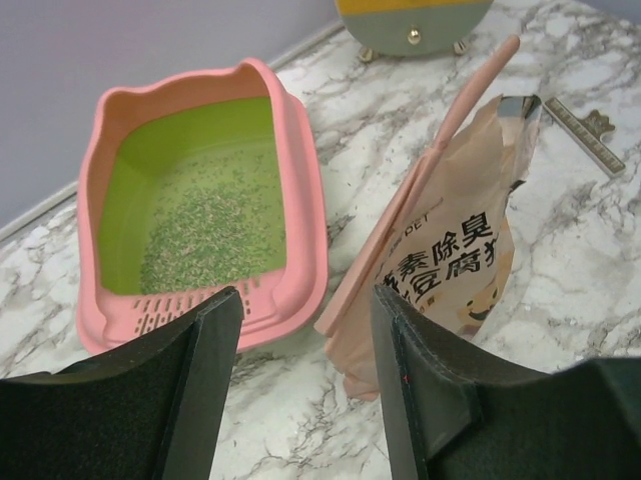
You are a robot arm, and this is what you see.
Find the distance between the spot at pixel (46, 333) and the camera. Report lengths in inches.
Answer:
20.2
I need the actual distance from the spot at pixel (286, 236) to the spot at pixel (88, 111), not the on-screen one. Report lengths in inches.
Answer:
16.5
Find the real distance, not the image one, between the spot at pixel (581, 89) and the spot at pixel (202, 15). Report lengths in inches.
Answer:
22.6
